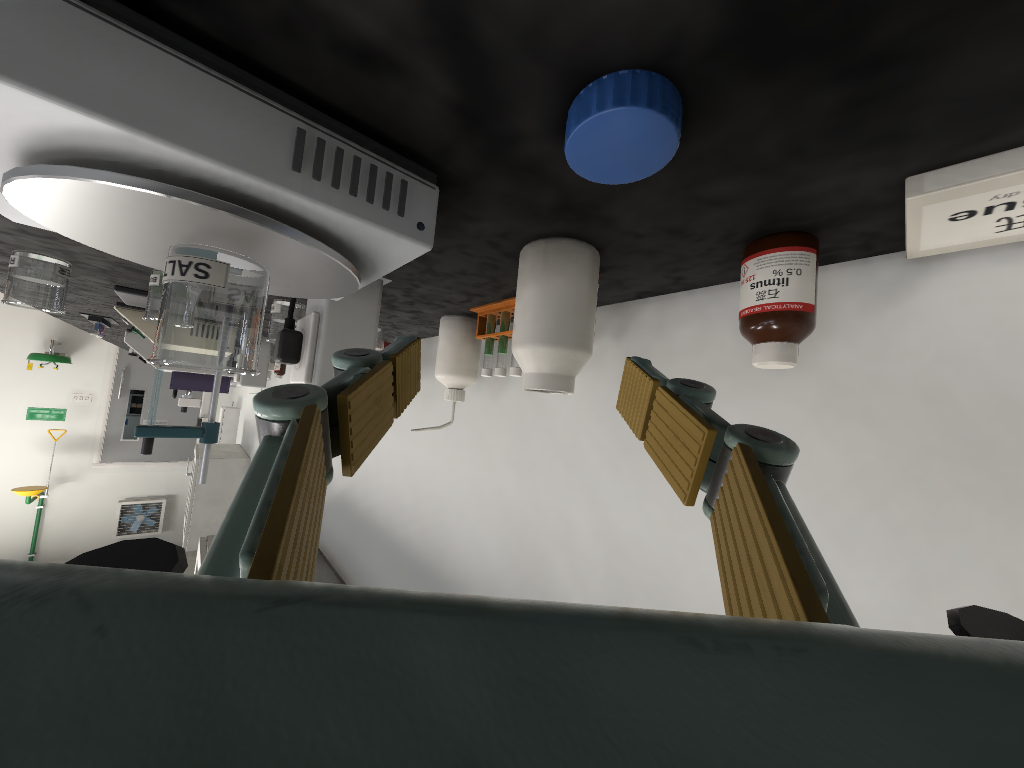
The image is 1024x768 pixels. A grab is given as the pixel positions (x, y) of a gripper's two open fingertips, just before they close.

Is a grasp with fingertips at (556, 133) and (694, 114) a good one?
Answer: Yes

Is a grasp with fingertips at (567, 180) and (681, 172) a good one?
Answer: No

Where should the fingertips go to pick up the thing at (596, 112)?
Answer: [[546, 131], [704, 117]]

